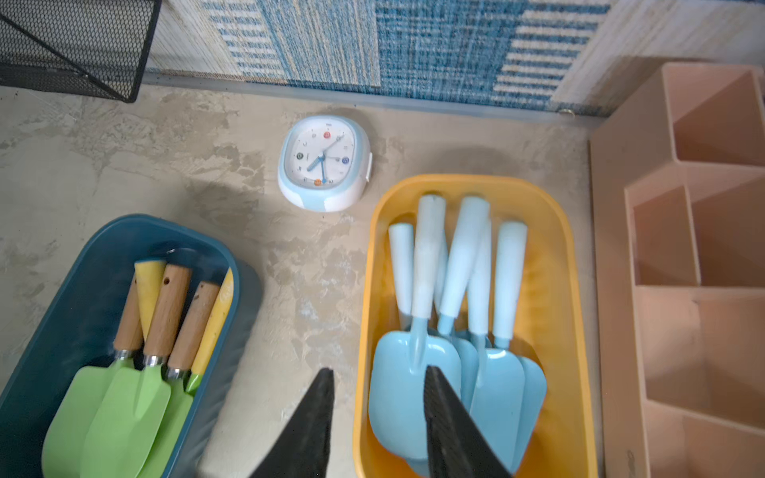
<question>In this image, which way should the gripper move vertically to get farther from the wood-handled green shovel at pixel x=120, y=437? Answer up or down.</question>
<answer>up</answer>
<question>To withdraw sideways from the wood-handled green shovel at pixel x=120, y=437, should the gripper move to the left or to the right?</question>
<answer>right</answer>
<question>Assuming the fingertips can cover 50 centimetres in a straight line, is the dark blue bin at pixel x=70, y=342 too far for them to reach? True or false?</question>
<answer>False.</answer>
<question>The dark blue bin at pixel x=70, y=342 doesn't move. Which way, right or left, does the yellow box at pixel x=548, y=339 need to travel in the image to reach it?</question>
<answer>left</answer>
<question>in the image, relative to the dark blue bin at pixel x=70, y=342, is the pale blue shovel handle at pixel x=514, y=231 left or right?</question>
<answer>right</answer>
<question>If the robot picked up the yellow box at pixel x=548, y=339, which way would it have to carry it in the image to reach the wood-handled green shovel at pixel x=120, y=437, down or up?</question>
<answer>down</answer>
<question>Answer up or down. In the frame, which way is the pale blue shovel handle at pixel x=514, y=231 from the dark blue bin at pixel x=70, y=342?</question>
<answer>up</answer>
